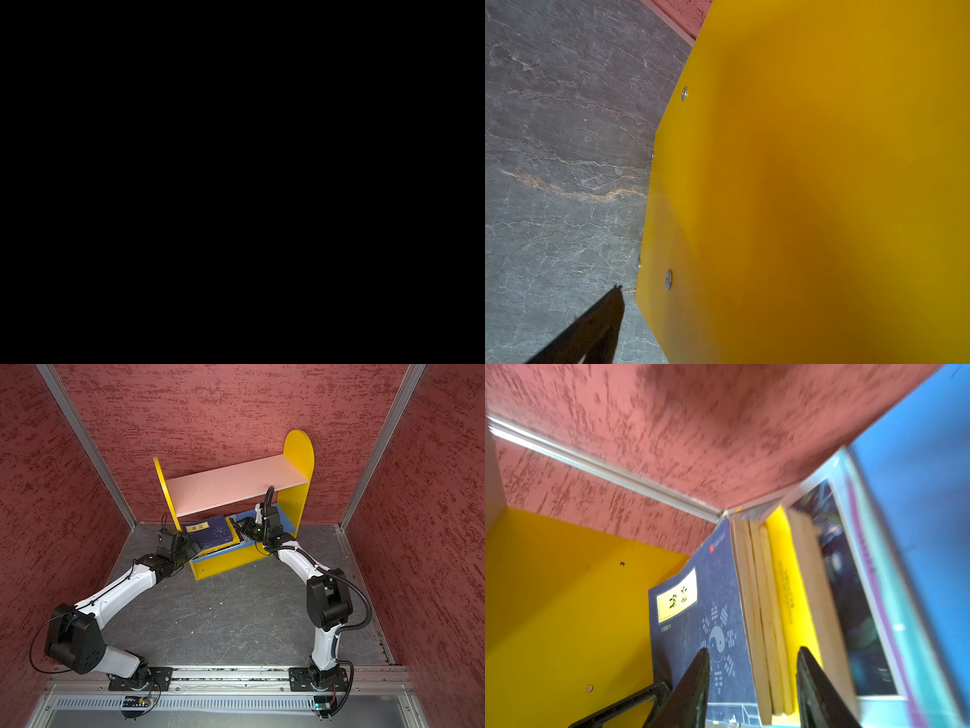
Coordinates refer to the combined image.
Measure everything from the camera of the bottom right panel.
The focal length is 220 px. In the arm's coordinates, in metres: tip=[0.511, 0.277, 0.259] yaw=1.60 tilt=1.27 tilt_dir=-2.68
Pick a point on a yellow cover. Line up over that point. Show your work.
Yellow cover: at (789, 589)
Going straight down, the gripper lands at: (860, 670)
Gap right in the image: about -0.023 m
Gap up in the image: about 0.049 m
Image right, in the arm's axes = (cos(yaw), sin(yaw)) = (cos(1.60), sin(1.60)) = (-0.029, 1.000)
Image up, in the arm's axes = (-sin(yaw), cos(yaw)) = (-1.000, -0.029)
Move = gap right * image right + gap up * image up = -0.023 * (-0.029, 1.000) + 0.049 * (-1.000, -0.029) = (-0.048, -0.024) m
New position = tip + move = (0.511, 0.277) + (-0.048, -0.024) = (0.463, 0.253) m
Distance to move = sqrt((-0.048)^2 + (-0.024)^2) = 0.054 m
Lined up before the move (within 0.02 m)? 0.054 >= 0.02, so no
